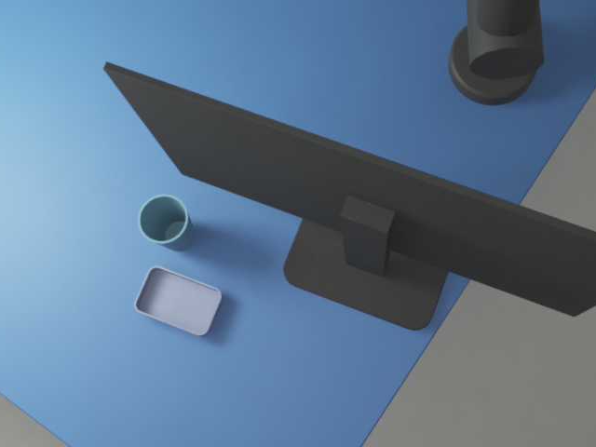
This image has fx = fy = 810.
viewer distance to the tray at (179, 301) - 115.2 cm.
depth order point (376, 297) vs the monitor at (370, 210) - farther - Point (376, 297).
camera range to the cup at (167, 223) - 116.8 cm.
